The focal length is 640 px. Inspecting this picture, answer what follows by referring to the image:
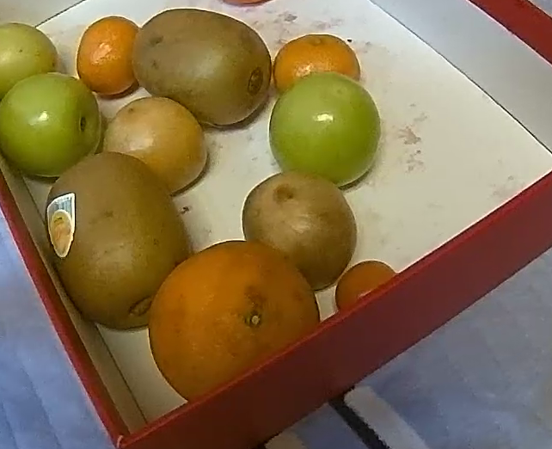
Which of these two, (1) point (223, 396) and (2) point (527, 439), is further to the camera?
(2) point (527, 439)

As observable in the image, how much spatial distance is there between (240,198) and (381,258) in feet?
0.224

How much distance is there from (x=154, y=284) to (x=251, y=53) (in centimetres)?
11.6

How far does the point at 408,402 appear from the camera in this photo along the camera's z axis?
0.227 metres

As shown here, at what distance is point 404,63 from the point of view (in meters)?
0.322

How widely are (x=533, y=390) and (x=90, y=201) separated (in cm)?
18.0

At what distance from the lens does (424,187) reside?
27.9cm

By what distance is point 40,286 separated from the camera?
0.196m

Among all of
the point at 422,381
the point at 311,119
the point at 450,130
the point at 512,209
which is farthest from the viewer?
the point at 450,130

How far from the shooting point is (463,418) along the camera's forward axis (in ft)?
0.728

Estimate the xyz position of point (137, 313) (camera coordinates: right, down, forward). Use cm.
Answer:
(-5.1, 3.2, 23.0)

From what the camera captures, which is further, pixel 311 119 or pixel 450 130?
pixel 450 130

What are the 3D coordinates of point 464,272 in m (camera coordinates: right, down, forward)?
(0.064, 0.015, 0.213)

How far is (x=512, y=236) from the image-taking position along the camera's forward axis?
0.712 ft

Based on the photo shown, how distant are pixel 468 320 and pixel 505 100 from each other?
116 mm

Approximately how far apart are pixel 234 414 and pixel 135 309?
6.2 centimetres

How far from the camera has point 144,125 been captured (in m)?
0.266

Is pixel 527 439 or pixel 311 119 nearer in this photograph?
pixel 527 439

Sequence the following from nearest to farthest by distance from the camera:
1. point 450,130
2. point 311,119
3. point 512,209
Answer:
1. point 512,209
2. point 311,119
3. point 450,130

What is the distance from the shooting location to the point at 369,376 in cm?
23.5

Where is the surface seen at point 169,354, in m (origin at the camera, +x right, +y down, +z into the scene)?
(-0.034, 0.041, 0.200)

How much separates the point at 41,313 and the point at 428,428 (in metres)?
0.166

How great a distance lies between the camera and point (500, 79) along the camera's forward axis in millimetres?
290
